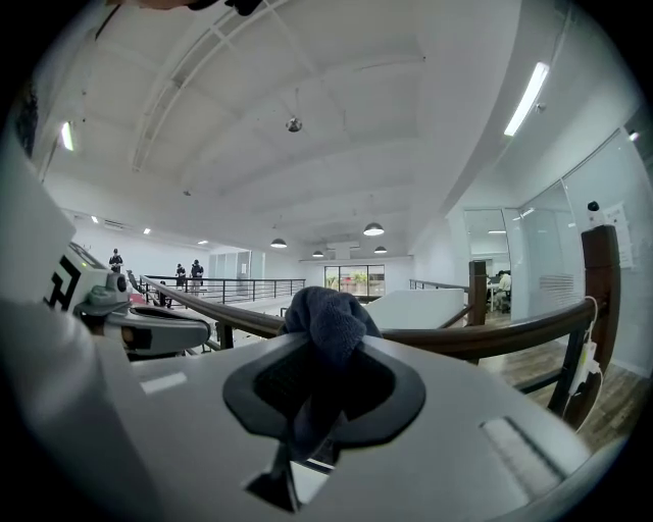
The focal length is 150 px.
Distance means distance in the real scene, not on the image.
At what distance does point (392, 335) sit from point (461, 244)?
278.3cm

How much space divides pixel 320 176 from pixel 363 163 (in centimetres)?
106.8

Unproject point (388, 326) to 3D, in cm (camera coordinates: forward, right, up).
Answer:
(161.0, 66.2, -76.6)

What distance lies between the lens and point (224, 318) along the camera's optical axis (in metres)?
0.55

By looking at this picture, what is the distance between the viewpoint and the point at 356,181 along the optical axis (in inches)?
143.88

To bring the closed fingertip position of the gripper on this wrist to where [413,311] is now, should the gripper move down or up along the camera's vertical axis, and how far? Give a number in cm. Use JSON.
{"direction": "down", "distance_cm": 52.7}

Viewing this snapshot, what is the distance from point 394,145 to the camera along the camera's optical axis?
97.19 inches

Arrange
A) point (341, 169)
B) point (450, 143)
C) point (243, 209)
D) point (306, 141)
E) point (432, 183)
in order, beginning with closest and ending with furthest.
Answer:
point (450, 143) < point (432, 183) < point (306, 141) < point (341, 169) < point (243, 209)

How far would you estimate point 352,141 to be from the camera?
247.8 centimetres

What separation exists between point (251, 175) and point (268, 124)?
1.56 m

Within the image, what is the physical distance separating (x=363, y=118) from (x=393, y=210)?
3387 millimetres

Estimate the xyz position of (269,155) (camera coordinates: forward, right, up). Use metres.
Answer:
(2.755, -1.244, 2.163)

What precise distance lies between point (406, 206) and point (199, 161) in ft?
19.19

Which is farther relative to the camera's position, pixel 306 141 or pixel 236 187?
pixel 236 187

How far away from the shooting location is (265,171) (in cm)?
322.0

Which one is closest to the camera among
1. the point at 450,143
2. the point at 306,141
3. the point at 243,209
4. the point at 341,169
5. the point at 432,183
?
the point at 450,143

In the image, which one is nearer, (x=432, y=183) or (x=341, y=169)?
(x=432, y=183)

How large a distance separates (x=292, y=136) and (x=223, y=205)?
11.223 ft

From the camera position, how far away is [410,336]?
33.0 cm

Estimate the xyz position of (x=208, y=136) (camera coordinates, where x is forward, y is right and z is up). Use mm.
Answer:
(1967, -2241, 2286)

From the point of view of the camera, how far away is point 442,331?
313mm

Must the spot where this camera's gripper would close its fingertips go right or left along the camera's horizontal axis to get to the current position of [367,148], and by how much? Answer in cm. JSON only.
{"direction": "right", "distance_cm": 75.7}

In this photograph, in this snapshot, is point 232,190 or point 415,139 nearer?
point 415,139

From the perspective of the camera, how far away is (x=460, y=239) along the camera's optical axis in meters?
2.17

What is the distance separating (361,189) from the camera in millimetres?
3918

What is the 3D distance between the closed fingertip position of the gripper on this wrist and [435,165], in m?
2.66

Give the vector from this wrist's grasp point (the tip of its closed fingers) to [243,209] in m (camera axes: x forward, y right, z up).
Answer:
(4.718, -2.980, 1.776)
